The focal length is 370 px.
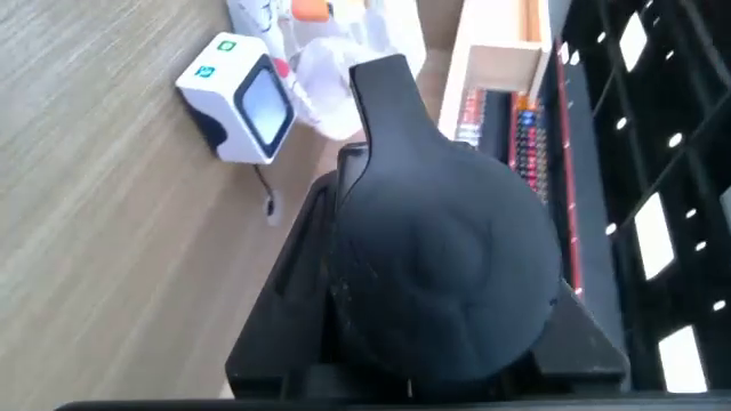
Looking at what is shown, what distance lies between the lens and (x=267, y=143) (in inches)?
16.10

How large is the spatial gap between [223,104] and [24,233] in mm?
184

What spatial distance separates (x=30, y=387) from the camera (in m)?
0.260

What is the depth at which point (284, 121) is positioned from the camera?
0.437 meters

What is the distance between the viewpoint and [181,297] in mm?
407

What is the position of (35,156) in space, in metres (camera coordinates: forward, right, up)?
(0.239, -0.213, 0.029)

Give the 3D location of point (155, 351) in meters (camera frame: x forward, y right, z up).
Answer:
(0.380, -0.215, -0.154)

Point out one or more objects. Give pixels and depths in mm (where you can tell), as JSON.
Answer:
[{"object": "white barcode scanner", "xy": [242, 110], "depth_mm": 367}, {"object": "dark pack", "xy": [446, 263]}]

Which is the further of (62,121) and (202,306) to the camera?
(202,306)

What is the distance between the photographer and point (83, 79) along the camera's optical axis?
0.858 ft

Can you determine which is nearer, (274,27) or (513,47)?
(274,27)

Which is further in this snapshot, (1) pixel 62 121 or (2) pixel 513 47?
(2) pixel 513 47

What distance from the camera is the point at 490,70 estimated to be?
2.995 feet

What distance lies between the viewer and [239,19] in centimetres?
40.4

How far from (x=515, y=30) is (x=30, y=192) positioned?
3.288 feet

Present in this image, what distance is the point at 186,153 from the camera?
37.9 cm

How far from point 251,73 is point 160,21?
8.8cm

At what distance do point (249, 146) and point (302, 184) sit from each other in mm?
301
